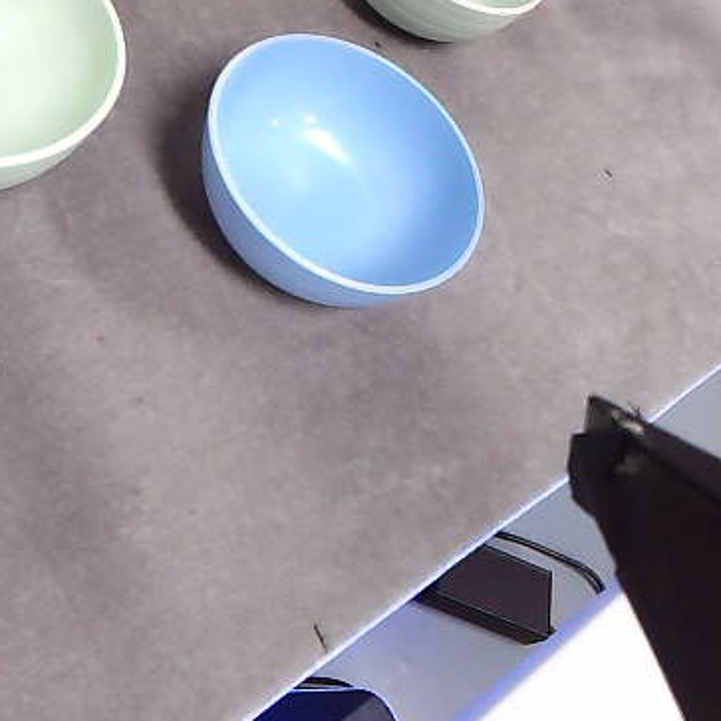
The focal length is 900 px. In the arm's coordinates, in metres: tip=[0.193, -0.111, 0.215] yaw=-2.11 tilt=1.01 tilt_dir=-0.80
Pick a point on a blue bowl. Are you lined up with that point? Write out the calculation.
Blue bowl: pixel (344, 187)
Where the gripper would land if lowered straight down: (34, 674)
Gap right in the image ~ 0.120 m
Gap up in the image ~ 0.227 m
Image right, in the arm's axes = (cos(yaw), sin(yaw)) = (cos(-2.11), sin(-2.11)) = (-0.513, -0.858)
Image up, in the arm's axes = (-sin(yaw), cos(yaw)) = (0.858, -0.513)
Move = gap right * image right + gap up * image up = 0.120 * (-0.513, -0.858) + 0.227 * (0.858, -0.513) = (0.133, -0.219) m
Target = tip + move = (0.193, -0.111) + (0.133, -0.219) = (0.326, -0.330) m
Distance to move = sqrt(0.133**2 + (-0.219)**2) = 0.256 m
Lined up (within 0.02 m)? 0.256 >= 0.02, so no
